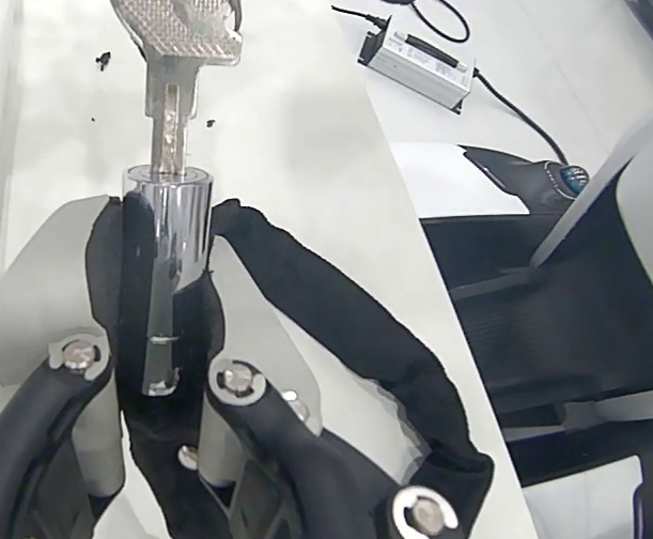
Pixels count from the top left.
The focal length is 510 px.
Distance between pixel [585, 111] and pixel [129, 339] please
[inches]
Approximately 72 inches.
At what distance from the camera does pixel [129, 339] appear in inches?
Approximately 4 inches.
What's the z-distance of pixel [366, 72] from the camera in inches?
Approximately 53 inches.
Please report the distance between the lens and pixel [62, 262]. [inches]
Approximately 3 inches.
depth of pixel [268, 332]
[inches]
Approximately 4 inches.
